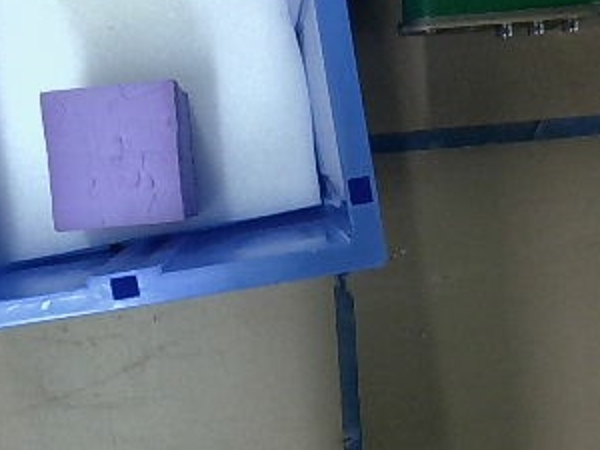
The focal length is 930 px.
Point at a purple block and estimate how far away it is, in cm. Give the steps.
Pixel: (119, 141)
Opposite edges: (48, 163), (189, 149)
Size in pixels = √((189 - 48)² + (163 - 149)²) = 142 px
True size ≈ 6.2 cm
Distance = focal length × true size / size in pixels = 930 × 6.2 / 142 = 40.6 cm
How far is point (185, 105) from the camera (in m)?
0.44
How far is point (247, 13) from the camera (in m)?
0.44
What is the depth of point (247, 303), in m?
0.50
